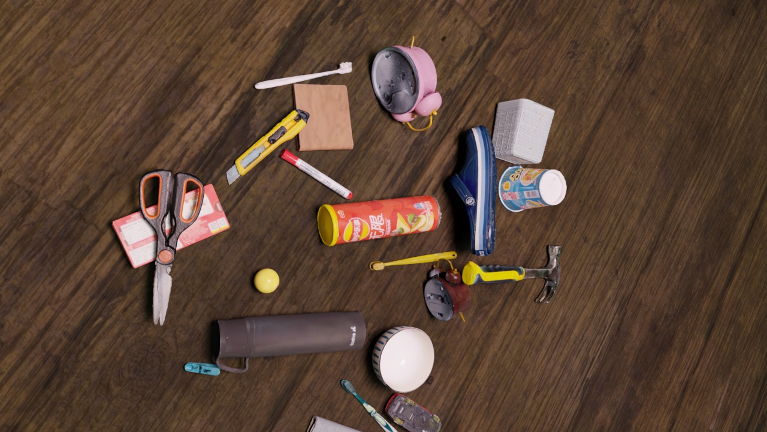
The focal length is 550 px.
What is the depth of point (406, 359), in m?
0.968
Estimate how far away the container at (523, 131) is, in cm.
111.3
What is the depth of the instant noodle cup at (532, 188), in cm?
111.8
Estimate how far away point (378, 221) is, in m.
0.939
